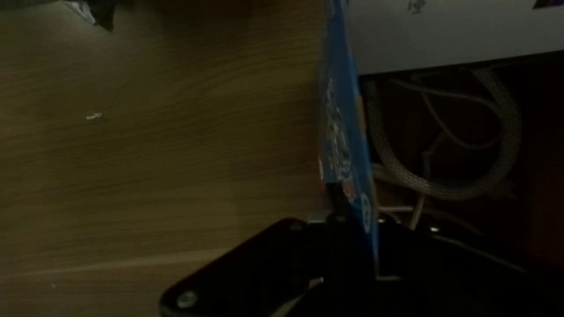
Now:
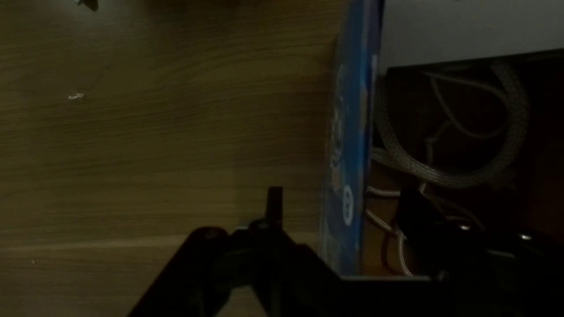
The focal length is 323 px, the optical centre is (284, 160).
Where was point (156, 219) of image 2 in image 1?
[176, 235]
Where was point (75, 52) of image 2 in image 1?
[92, 72]
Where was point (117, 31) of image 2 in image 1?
[133, 49]
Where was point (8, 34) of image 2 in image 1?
[26, 59]
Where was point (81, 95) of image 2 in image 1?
[99, 114]
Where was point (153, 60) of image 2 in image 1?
[169, 75]
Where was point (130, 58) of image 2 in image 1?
[146, 75]
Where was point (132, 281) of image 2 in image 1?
[154, 301]
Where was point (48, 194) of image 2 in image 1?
[67, 216]
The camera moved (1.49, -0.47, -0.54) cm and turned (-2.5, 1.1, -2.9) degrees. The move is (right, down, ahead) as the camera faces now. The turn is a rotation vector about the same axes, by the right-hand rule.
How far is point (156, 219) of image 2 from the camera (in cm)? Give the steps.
Same point in image 1: (176, 235)
Lens distortion: small
Corrected for the turn = (176, 235) rotated by (2.5, -1.1, 2.9) degrees = (167, 215)
Parallax in x = 167 - 156 = 11 px
Pixels from centre = 167 - 284 = -117 px
Depth = (focal length * move right - pixels from centre * move ahead) / parallax = (323 * 1.49 - (-117) * (-0.54)) / 11 = (481.27 - 63.18) / 11 = 418.09 / 11 = 38.0 cm
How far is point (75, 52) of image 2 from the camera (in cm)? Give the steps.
Same point in image 1: (92, 72)
Lens distortion: small
Corrected for the turn = (92, 72) rotated by (2.5, -1.1, 2.9) degrees = (86, 45)
Parallax in x = 86 - 75 = 11 px
Pixels from centre = 86 - 284 = -198 px
Depth = (focal length * move right - pixels from centre * move ahead) / parallax = (323 * 1.49 - (-198) * (-0.54)) / 11 = (481.27 - 106.92) / 11 = 374.35 / 11 = 34.0 cm
